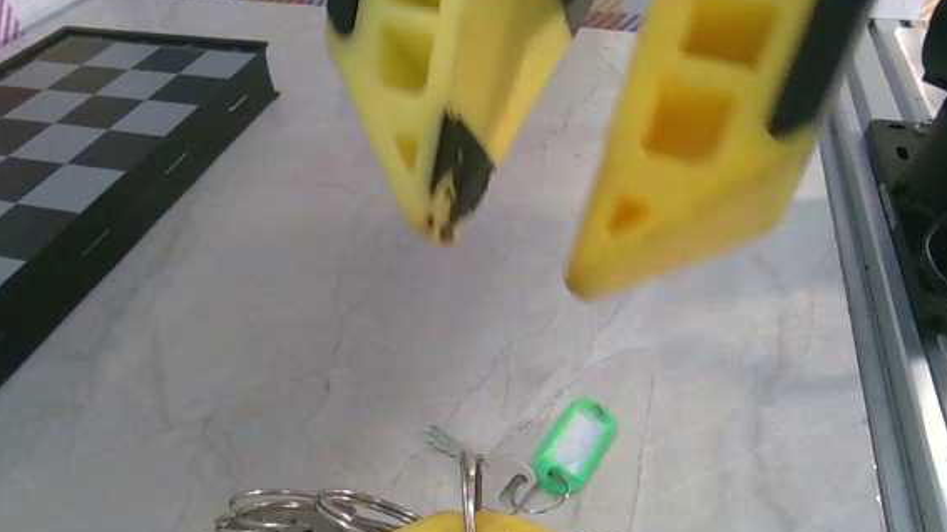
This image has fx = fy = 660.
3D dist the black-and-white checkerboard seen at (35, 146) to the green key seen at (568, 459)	36 centimetres.
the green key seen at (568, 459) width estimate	2 centimetres.
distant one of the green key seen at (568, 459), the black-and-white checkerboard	The black-and-white checkerboard.
